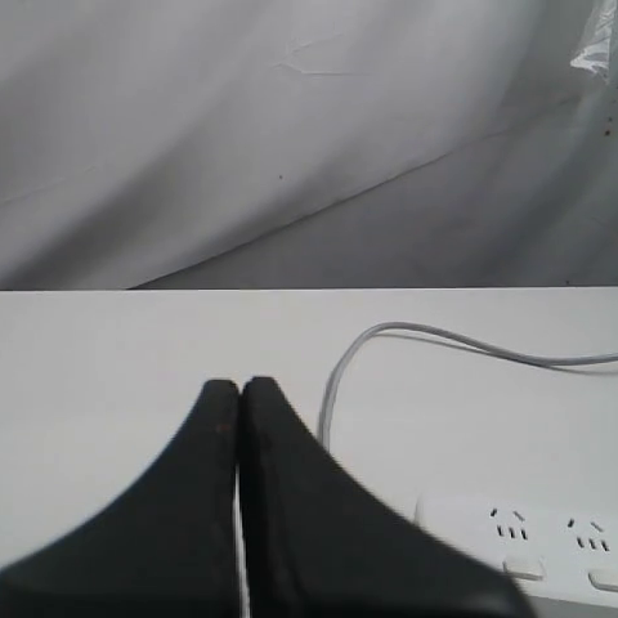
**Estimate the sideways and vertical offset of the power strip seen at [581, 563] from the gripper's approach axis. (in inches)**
Right by 6.9 in, down by 7.1 in

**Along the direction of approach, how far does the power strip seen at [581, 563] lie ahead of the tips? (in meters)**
0.157 m

